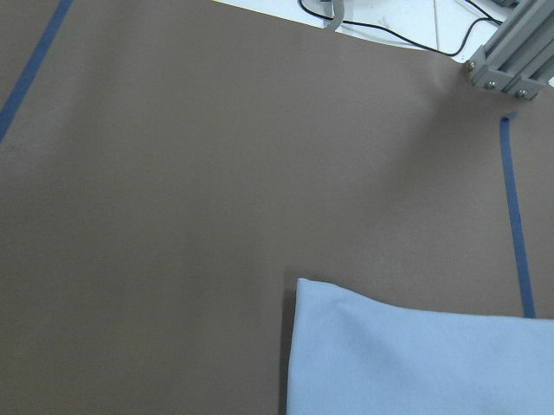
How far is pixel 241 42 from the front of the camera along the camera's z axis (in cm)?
36.3

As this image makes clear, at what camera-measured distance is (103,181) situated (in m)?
0.28

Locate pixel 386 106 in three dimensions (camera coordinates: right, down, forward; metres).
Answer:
(0.099, -0.093, 0.364)

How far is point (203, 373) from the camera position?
0.25 metres

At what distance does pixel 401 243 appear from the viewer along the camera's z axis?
0.31m

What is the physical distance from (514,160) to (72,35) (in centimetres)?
39.9

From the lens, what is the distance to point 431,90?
0.38 m

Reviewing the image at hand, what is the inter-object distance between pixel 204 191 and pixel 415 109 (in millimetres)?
211

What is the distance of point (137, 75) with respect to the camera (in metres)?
0.33

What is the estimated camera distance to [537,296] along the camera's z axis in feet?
1.03

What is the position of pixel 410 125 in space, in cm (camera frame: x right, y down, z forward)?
(11.9, -7.5, 36.0)

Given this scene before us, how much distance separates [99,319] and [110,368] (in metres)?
0.03

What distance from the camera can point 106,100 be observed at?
31.2 centimetres

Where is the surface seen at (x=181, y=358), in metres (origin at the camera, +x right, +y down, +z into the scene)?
(-0.059, 0.091, 0.247)

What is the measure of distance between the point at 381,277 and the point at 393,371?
2.50 inches

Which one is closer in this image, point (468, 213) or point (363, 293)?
point (363, 293)

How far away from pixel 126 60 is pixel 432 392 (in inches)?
13.35

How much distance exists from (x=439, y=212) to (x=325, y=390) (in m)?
0.17

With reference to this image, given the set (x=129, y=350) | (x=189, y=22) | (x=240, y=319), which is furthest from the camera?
(x=189, y=22)

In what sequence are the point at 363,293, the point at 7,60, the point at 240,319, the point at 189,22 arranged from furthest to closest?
the point at 189,22
the point at 7,60
the point at 363,293
the point at 240,319

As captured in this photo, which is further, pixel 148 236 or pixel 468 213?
pixel 468 213

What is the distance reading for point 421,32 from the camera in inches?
22.86

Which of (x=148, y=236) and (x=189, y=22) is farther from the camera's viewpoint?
(x=189, y=22)
